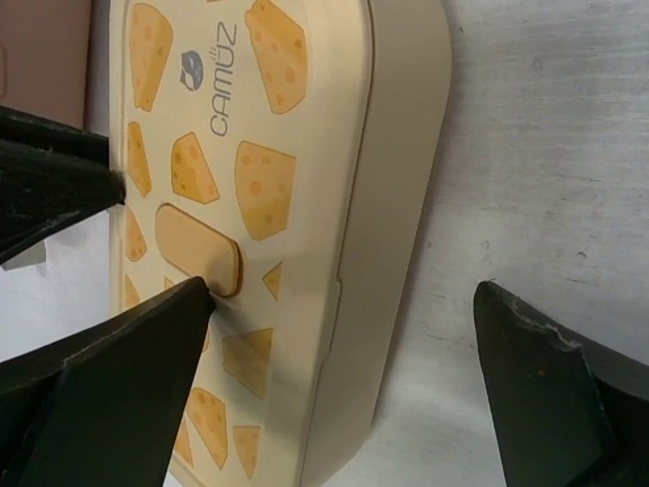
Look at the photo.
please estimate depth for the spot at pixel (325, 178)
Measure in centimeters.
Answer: It's about 11.7 centimeters away.
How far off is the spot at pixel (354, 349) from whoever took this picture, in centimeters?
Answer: Approximately 14.6 centimeters.
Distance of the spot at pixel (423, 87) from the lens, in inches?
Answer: 4.9 inches.
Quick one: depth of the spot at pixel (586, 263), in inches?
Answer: Around 5.0 inches.
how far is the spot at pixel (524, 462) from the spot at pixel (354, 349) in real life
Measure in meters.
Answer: It comes to 0.055 meters.
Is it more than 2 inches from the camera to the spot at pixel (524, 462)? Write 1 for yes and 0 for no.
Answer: 1
